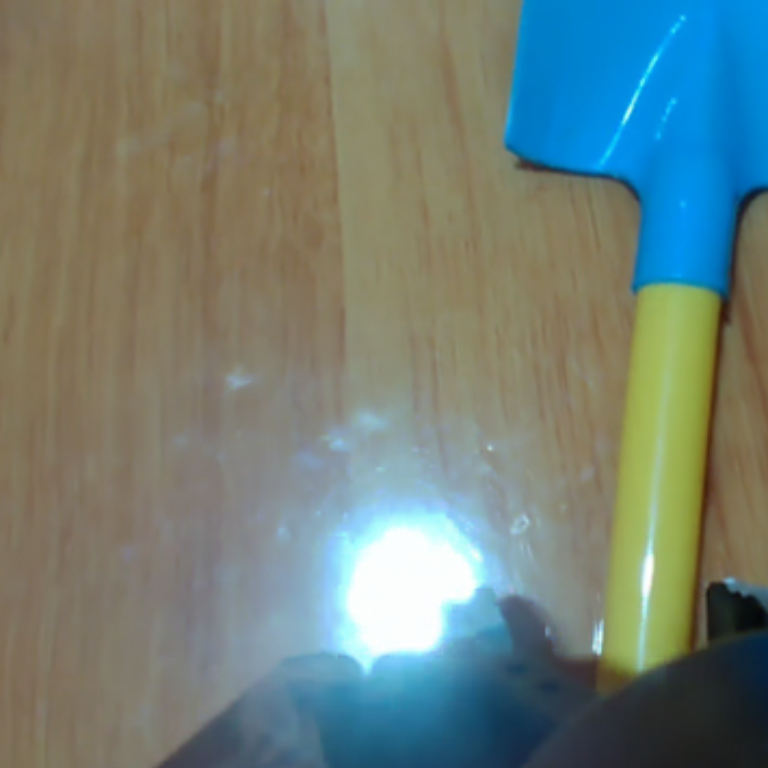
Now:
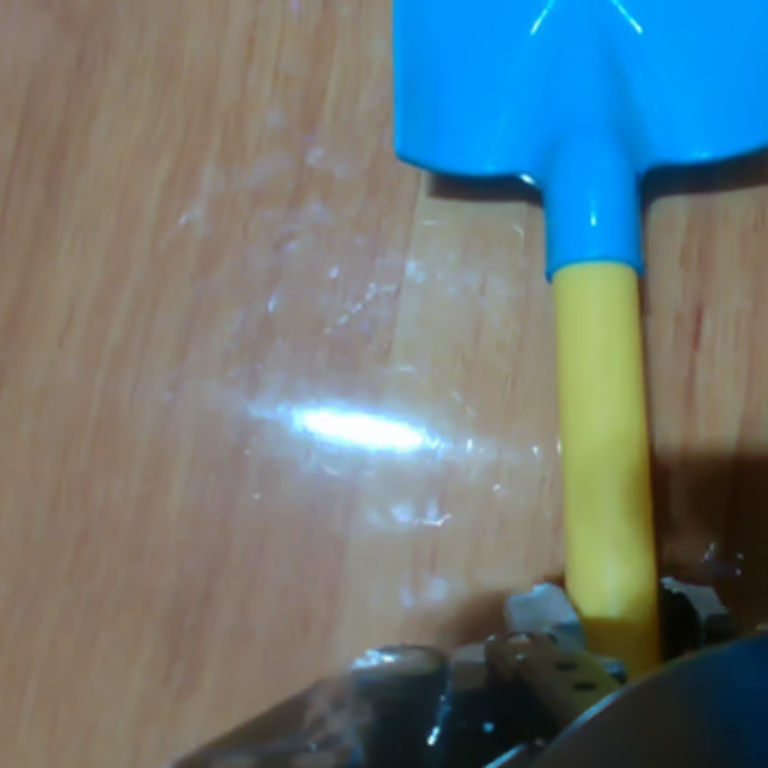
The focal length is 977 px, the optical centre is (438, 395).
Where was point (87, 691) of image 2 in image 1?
[101, 696]
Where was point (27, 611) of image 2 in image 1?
[19, 626]
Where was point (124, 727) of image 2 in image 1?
[149, 726]
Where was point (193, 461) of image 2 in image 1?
[165, 420]
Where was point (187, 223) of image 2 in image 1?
[111, 192]
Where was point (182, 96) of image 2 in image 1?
[83, 78]
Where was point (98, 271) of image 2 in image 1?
[31, 261]
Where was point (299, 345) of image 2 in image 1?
[248, 274]
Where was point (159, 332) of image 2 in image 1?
[103, 301]
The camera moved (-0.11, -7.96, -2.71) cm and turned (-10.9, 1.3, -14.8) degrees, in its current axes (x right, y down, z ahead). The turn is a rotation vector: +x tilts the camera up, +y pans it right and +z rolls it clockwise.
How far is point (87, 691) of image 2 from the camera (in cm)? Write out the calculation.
Same point in image 1: (101, 696)
Lens distortion: small
With the camera's turn undone = (101, 696) rotated by (10.9, -1.3, 14.8) degrees = (46, 410)
Shift in y = 410 - 691 = -281 px
Pixels from centre = 410 - 395 = 15 px
Depth = (focal length · move down - pixels from centre · move ahead) / shift = (977 · (-7.96) - 15 · (-2.71)) / (-281) = (-7776.92 - (-40.65)) / (-281) = -7736.27 / (-281) = 27.5 cm
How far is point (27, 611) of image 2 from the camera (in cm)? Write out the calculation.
Same point in image 1: (19, 626)
Lens distortion: small
With the camera's turn undone = (19, 626) rotated by (10.9, -1.3, 14.8) degrees = (-22, 324)
Shift in y = 324 - 611 = -287 px
Pixels from centre = 324 - 395 = -71 px
Depth = (focal length · move down - pixels from centre · move ahead) / shift = (977 · (-7.96) - (-71) · (-2.71)) / (-287) = (-7776.92 - 192.41) / (-287) = -7969.33 / (-287) = 27.8 cm
